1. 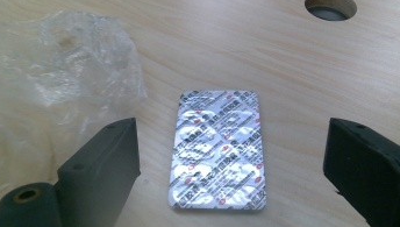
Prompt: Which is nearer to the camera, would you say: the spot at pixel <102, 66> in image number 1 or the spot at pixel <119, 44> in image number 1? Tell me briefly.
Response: The spot at pixel <102, 66> in image number 1 is closer to the camera.

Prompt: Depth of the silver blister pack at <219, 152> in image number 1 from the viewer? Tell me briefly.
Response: That's 6.4 inches.

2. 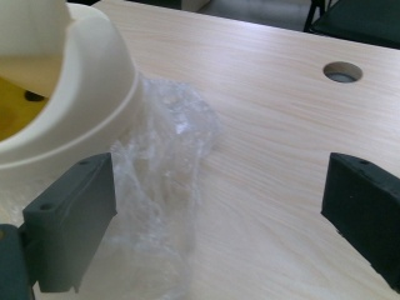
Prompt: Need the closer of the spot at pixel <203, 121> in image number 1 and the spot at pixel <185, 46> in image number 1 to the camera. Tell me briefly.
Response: I'd say the spot at pixel <203, 121> in image number 1.

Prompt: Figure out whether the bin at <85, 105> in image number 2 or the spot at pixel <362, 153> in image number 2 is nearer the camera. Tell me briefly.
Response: The bin at <85, 105> in image number 2 sits closer.

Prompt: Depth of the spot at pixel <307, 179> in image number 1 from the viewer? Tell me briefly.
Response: It's roughly 6.1 inches from the lens.

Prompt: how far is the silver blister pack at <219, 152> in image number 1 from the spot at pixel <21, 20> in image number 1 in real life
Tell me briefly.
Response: Around 10.4 inches, point to point.

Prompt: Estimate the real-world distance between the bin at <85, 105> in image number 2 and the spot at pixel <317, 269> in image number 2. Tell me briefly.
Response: Around 8.2 inches, point to point.

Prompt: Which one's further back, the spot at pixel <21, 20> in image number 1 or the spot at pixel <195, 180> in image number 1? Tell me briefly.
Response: The spot at pixel <21, 20> in image number 1 is the farther one.

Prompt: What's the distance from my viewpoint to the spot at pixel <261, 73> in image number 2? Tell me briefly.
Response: It's about 15.3 inches away.

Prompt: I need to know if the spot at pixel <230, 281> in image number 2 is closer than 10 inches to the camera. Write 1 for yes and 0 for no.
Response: 1

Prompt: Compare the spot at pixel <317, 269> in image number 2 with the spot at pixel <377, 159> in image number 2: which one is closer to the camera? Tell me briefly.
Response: The nearer one is the spot at pixel <317, 269> in image number 2.

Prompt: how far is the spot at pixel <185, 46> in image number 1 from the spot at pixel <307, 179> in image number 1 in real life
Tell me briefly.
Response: Around 6.0 inches.

